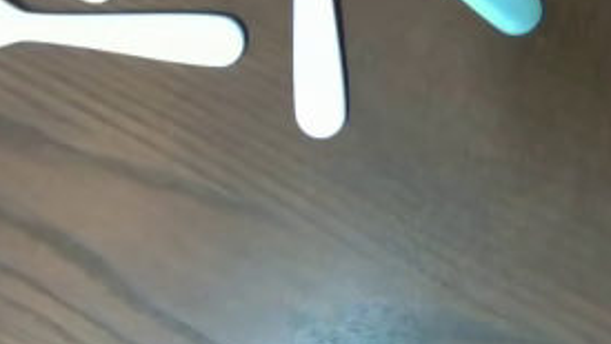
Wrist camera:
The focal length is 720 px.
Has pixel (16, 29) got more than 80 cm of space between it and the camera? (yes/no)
No

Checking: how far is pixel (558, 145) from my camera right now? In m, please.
Depth: 0.307 m.

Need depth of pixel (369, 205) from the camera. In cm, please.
32.3 cm.

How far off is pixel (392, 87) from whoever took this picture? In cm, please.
Somewhere near 32.3 cm.

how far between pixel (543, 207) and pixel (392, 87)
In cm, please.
Just about 8.5 cm.

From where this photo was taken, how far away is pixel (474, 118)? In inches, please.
That's 12.4 in.

